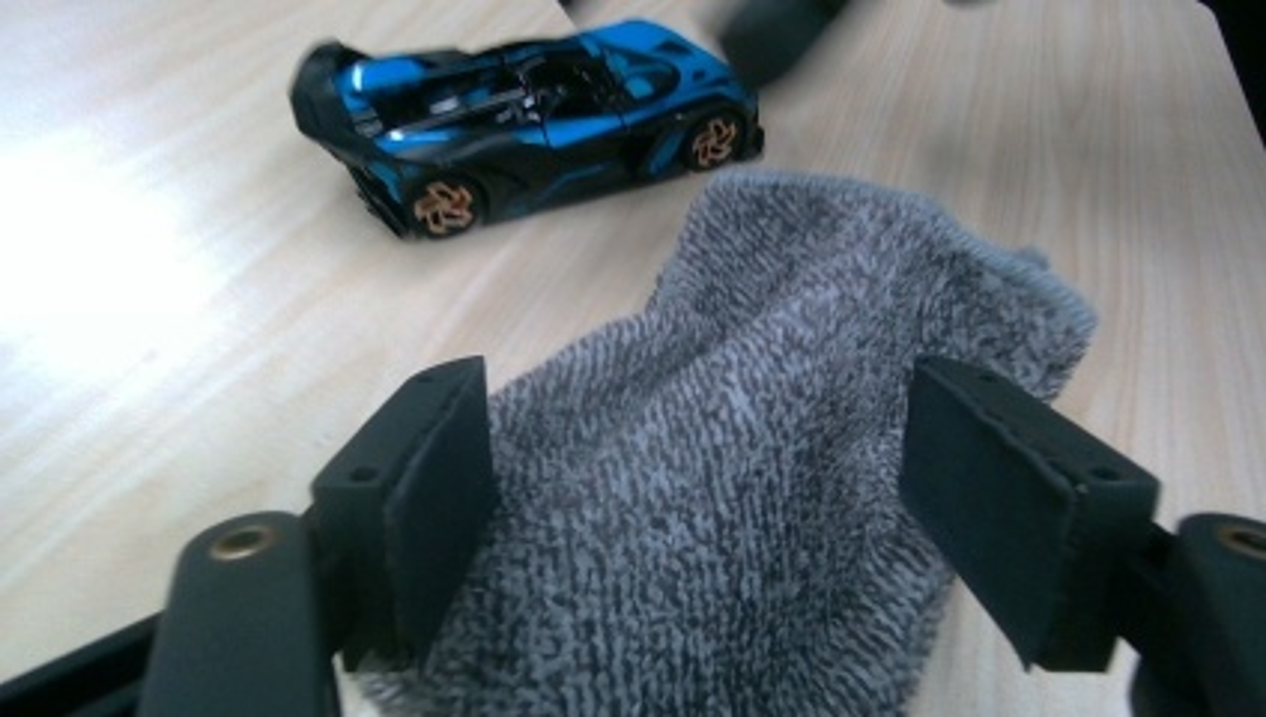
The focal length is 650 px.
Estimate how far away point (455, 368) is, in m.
0.097
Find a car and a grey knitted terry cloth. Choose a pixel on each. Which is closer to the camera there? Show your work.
Car: pixel (509, 129), depth ≈ 19.0 cm
Grey knitted terry cloth: pixel (709, 575), depth ≈ 9.4 cm
Compare the depths: 9.4 < 19.0
Answer: grey knitted terry cloth
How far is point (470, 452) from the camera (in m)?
0.092
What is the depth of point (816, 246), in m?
0.155
